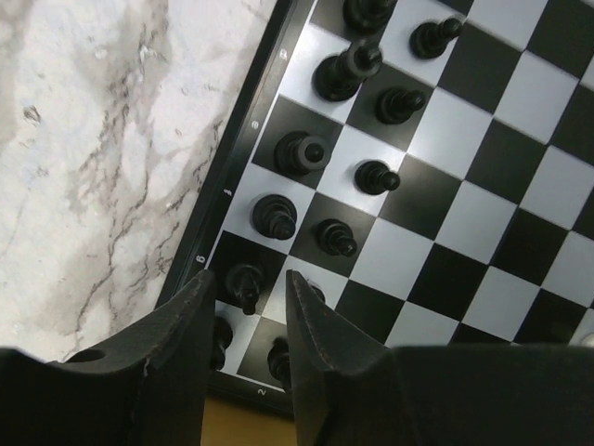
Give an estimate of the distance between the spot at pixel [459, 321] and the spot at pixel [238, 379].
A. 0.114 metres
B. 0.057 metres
A
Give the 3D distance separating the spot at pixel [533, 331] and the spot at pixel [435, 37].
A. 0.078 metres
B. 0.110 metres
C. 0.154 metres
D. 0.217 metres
C
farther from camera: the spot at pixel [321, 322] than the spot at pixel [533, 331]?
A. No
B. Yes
A
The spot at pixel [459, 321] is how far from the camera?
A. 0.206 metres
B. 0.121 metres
A
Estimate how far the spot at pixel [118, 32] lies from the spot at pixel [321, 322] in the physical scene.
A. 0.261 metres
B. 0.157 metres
B
